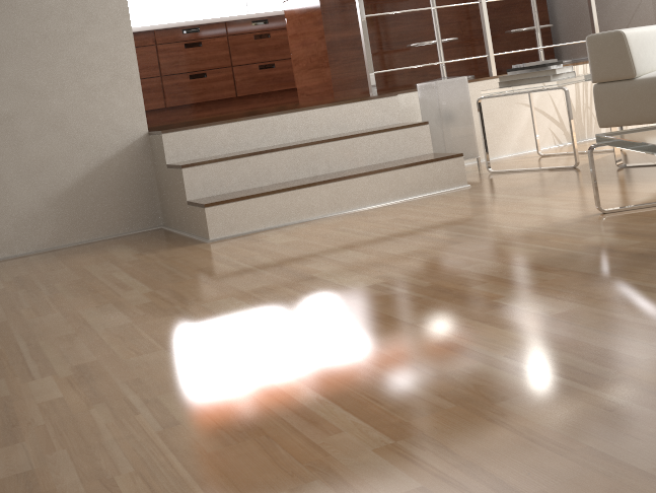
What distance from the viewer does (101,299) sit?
2.69 metres

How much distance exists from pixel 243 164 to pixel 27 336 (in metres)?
1.59

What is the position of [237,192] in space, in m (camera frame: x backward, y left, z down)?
(-3.73, 0.38, -0.23)

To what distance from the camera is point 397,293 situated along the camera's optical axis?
2223 millimetres

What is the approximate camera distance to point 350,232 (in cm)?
322

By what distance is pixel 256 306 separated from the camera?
2.31 m

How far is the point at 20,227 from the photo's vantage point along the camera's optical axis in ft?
12.8

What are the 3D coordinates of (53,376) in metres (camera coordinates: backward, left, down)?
(-1.95, 0.59, 0.28)

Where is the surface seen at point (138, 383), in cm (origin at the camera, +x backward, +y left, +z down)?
(-181, 38, 27)

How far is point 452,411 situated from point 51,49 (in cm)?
305

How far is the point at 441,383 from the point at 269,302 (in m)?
0.85

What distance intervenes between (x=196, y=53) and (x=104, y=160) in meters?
3.34

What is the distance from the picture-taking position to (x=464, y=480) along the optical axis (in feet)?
3.94

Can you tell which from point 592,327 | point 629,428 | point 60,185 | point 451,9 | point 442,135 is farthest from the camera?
point 451,9

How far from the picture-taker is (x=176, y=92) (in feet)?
23.3

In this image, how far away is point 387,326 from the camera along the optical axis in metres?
1.95

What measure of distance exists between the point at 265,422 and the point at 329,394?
140mm

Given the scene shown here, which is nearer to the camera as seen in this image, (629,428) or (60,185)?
(629,428)

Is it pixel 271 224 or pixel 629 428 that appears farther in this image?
pixel 271 224

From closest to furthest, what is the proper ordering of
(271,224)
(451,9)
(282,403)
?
(282,403)
(271,224)
(451,9)

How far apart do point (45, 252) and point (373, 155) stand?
1.53m

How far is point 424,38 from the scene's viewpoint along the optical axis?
6103 mm

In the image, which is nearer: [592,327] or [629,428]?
[629,428]
